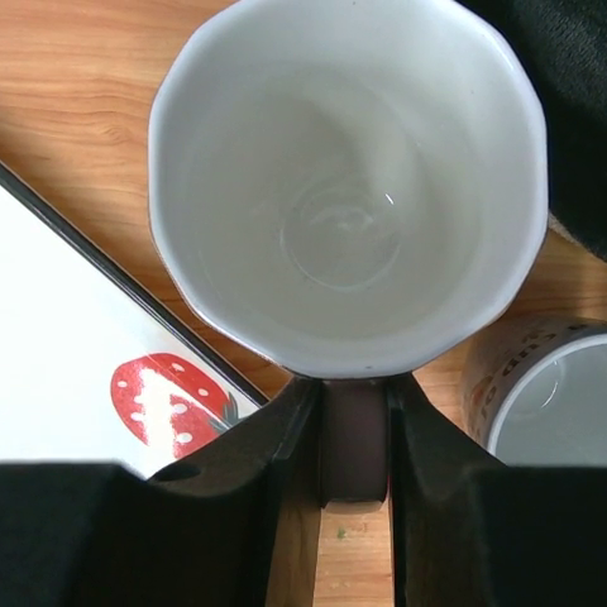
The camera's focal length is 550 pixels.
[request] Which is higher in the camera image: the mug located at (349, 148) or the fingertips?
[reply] The mug located at (349, 148).
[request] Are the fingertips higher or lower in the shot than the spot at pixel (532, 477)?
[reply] Higher.
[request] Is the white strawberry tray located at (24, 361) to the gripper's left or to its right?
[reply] Left.
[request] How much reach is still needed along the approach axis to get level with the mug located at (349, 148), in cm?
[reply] Around 3.7 cm.
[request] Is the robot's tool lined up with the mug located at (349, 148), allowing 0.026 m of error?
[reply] No.
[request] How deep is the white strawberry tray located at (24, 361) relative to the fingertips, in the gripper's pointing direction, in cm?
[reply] Around 4.0 cm.
